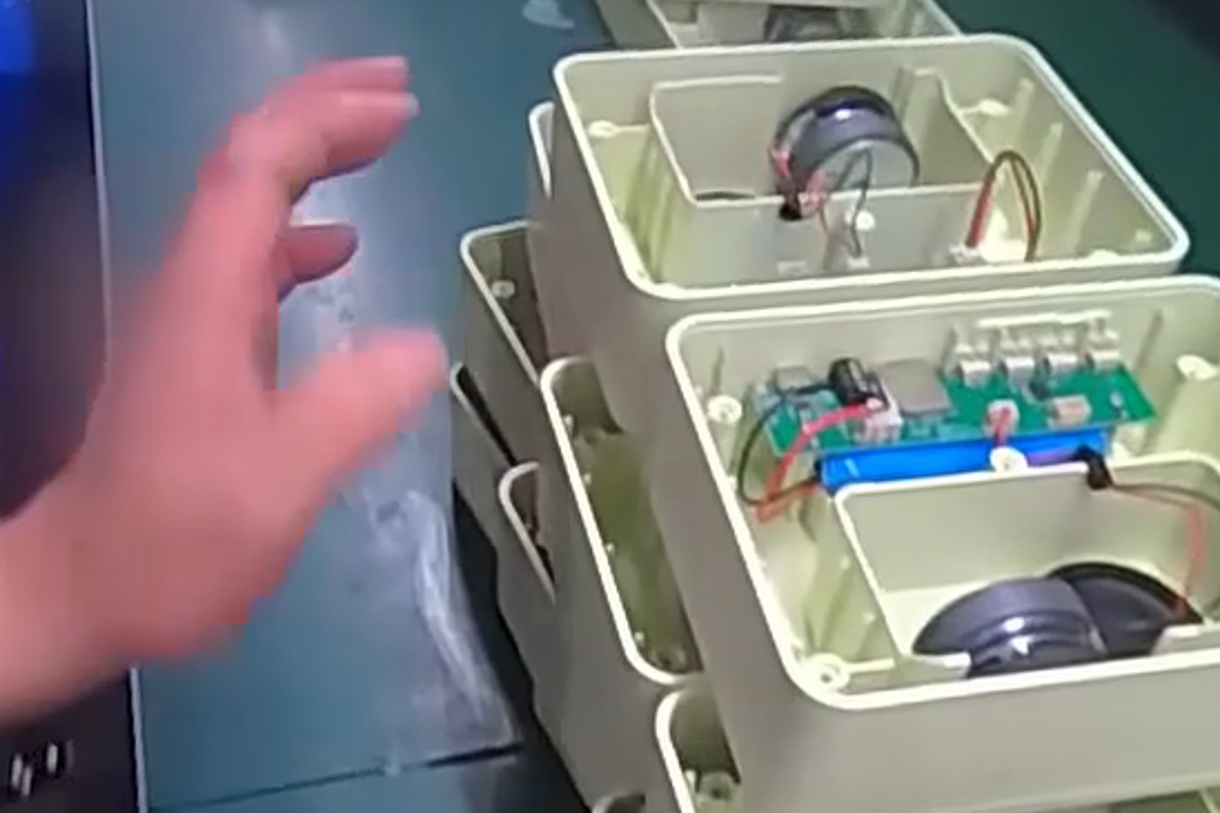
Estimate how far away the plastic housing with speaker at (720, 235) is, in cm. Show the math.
Edges: (547, 343), (1181, 223)
Actual span ~ 17.3 cm
Span in the image = sqrt((1181 - 547)**2 + (343 - 223)**2) = 645 px
Focal length ~ 1480 px
Depth = focal length * actual span / span in the image = 1480 * 17.3 / 645 = 39.7 cm
